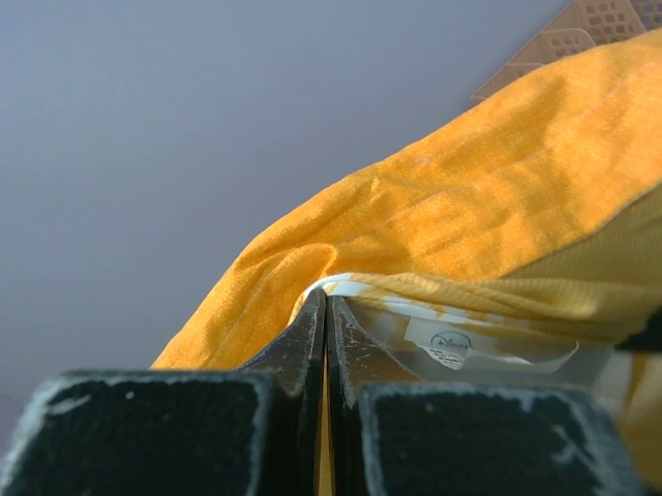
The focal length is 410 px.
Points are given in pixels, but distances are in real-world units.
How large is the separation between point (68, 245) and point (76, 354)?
6.68 inches

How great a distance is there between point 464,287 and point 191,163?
47.5 centimetres

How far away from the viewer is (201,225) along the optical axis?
0.58 metres

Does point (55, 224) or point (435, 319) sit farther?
point (55, 224)

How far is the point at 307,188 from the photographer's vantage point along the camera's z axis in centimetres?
62.4

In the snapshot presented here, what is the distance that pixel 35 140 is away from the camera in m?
0.46

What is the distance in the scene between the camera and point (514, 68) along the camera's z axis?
65.1 centimetres

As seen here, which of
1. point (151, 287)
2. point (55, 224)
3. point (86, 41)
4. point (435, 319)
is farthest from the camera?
point (151, 287)

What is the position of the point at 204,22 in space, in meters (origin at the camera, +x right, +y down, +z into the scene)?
(-0.151, -0.275, 0.483)

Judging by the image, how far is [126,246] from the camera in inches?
21.65

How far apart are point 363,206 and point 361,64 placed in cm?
47.0

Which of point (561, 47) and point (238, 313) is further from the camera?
point (561, 47)

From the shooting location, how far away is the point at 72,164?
484 mm

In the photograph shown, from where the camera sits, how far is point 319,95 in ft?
1.89

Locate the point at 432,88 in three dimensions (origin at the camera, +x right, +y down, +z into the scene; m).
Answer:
(0.164, -0.259, 0.642)

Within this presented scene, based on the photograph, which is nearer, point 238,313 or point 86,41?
point 238,313

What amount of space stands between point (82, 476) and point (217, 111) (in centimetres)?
55.2

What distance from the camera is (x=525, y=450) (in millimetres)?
32

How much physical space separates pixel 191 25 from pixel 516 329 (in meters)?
0.50

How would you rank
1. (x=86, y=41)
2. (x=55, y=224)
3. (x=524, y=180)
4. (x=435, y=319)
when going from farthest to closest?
(x=55, y=224) > (x=86, y=41) > (x=524, y=180) > (x=435, y=319)

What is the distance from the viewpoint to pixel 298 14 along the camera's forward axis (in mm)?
522

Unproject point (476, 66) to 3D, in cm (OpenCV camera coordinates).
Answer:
(24.0, -30.2, 65.8)

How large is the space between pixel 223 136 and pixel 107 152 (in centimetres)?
14.5
